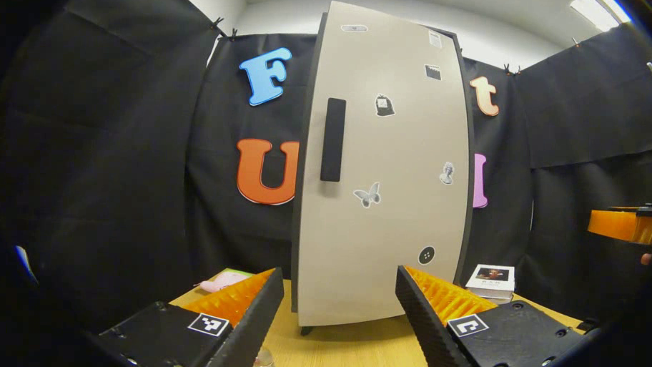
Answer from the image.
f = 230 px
Locate a beige cabinet and estimate the distance from the camera (cm). -> (385, 195), 37.2 centimeters
Is the spot at pixel (470, 61) less than 50 centimeters away from where the picture was taken? -> No
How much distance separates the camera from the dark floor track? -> No dark floor track visible
